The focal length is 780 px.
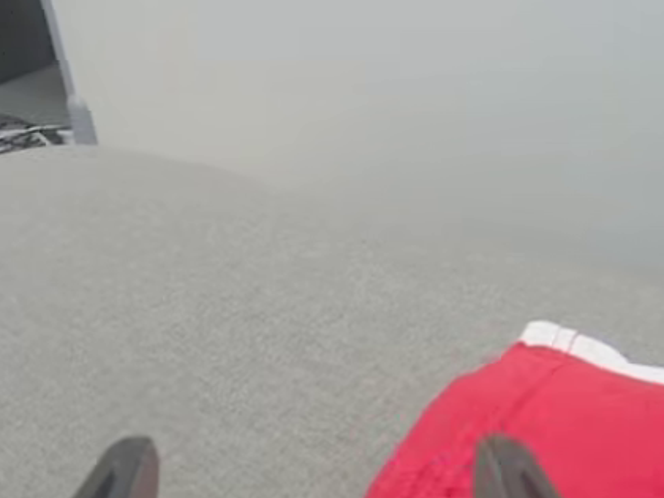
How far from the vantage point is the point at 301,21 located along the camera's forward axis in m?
0.871

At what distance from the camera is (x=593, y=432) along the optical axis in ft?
0.655

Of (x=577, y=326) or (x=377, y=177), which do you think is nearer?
(x=577, y=326)

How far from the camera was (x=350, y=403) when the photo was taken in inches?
11.11

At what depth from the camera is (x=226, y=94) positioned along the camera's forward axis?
3.263 ft

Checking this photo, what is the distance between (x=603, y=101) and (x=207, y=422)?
51.9 centimetres

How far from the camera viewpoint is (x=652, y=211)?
0.689 meters

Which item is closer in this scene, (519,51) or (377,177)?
(519,51)

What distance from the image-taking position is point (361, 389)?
0.290m

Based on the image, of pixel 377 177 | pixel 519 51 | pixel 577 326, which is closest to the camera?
pixel 577 326

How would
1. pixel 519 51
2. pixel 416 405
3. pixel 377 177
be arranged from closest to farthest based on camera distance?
pixel 416 405 < pixel 519 51 < pixel 377 177

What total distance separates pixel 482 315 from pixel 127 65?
89.0 centimetres

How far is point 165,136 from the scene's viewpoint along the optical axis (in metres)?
1.119

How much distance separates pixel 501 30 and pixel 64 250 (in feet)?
1.494

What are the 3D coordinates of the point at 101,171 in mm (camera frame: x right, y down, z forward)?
(-164, -53, 562)

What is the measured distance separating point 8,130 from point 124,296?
5.530ft

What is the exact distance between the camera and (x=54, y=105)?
6.720 feet

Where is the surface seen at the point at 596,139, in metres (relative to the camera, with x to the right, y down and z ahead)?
(0.224, -0.090, 0.701)

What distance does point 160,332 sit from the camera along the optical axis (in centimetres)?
33.8

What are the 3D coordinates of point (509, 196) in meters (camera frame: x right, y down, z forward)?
(0.169, -0.047, 0.779)

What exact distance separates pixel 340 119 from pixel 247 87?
0.470 feet

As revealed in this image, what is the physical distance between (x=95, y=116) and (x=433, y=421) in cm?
111.0

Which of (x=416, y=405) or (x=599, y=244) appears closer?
(x=416, y=405)
